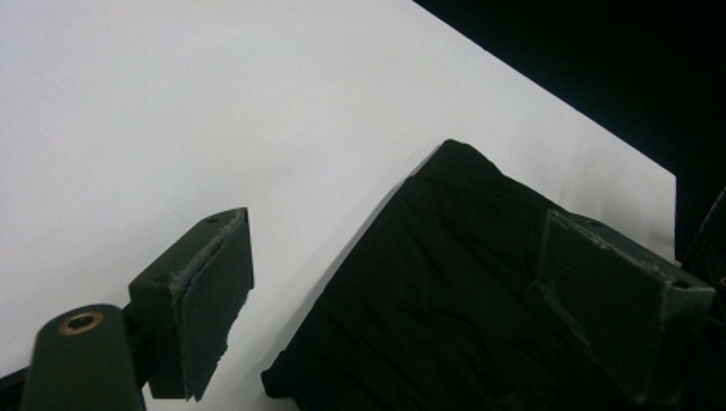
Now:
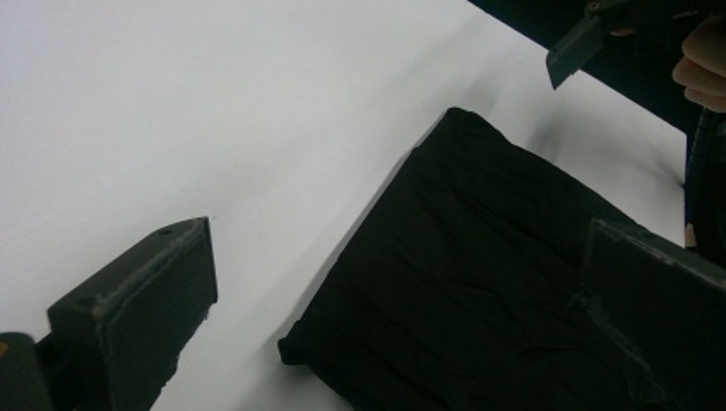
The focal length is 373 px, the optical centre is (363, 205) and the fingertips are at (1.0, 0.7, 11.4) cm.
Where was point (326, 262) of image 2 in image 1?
[312, 291]
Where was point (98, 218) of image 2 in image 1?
[90, 237]
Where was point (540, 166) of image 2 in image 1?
[528, 196]
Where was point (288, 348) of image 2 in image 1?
[271, 380]
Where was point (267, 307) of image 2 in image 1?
[252, 336]
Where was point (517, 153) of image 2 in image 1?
[507, 183]
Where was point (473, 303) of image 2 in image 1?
[456, 336]
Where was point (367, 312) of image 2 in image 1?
[352, 344]
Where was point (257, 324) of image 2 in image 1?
[242, 354]
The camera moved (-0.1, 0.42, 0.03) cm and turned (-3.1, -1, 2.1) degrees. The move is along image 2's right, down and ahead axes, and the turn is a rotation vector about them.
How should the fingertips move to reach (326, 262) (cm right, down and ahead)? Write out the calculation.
Match in image 1: (312, 291)
Lens distortion: small
Without the rotation = (312, 291) rotated by (3.1, 1, -2.1) degrees = (322, 271)
Shift in y = 271 - 262 = 9 px, too small to triangulate
Depth by eye ≈ 18.0 cm
Right of the camera = (x - centre x) * depth / focal length = (326 - 363) * 18.0 / 373 = -1.8 cm
Down from the camera = (y - centre y) * depth / focal length = (262 - 205) * 18.0 / 373 = 2.8 cm
Offset = (right, down, depth) - fingertips = (-1.8, 2.8, 18.0) - (1.0, 0.7, 11.4) = (-2.8, 2.1, 6.6) cm
Between the fingers? no
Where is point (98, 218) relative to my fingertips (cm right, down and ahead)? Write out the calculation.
Match in image 1: (90, 237)
Lens distortion: small
Without the rotation = (90, 237) rotated by (3.1, 1, -2.1) degrees = (102, 226)
Shift in y = 226 - 218 = 8 px, too small to triangulate
Depth by eye ≈ 15.6 cm
Right of the camera = (x - centre x) * depth / focal length = (98 - 363) * 15.6 / 373 = -11.1 cm
Down from the camera = (y - centre y) * depth / focal length = (218 - 205) * 15.6 / 373 = 0.5 cm
Offset = (right, down, depth) - fingertips = (-11.1, 0.5, 15.6) - (1.0, 0.7, 11.4) = (-12.1, -0.2, 4.2) cm
Between the fingers? no
